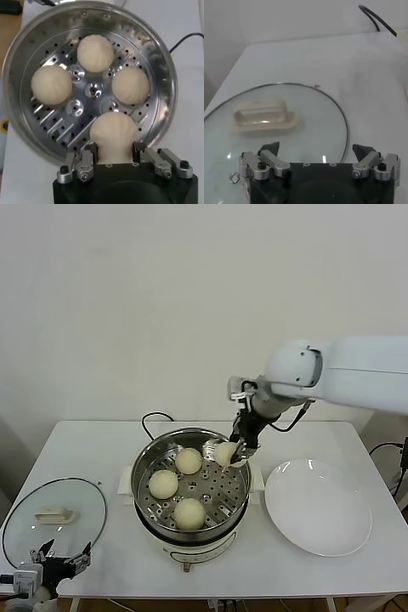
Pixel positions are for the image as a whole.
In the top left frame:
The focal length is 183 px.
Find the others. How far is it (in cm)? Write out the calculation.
Location: (51, 86)
Endpoints: (31, 88), (71, 82)
Apparent size = √((71 − 31)² + (88 − 82)²) = 40 px
Actual size ≈ 7.3 cm
Distance from the camera = focal length × actual size / apparent size = 183 × 7.3 / 40 = 33.4 cm
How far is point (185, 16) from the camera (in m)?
0.63
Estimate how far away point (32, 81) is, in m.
0.34
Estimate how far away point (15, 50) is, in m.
0.30
